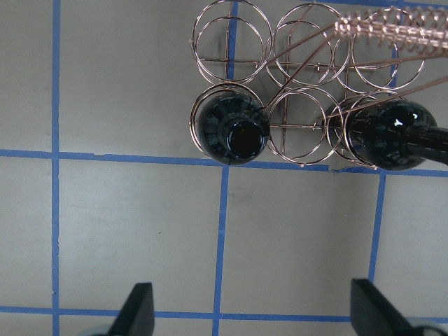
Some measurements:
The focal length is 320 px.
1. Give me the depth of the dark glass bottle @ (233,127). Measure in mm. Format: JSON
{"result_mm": 215}
